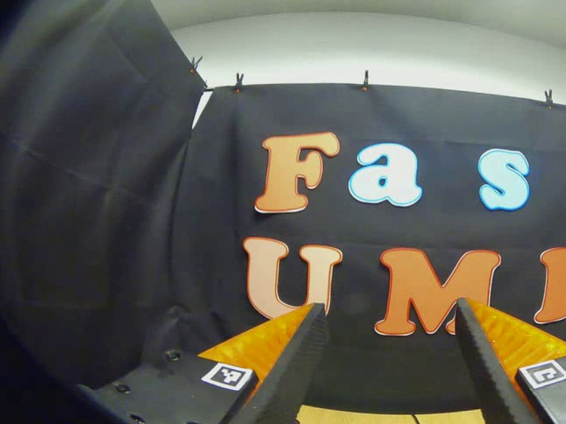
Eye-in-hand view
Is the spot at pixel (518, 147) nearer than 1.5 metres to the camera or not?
Yep.

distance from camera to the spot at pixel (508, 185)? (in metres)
~0.588 metres.

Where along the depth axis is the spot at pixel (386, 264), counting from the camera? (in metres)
~0.682 metres.

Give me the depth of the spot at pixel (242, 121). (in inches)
~38.2 inches.

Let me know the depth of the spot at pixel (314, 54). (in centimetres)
~162.8 centimetres.

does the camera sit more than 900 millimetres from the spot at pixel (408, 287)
Nope.

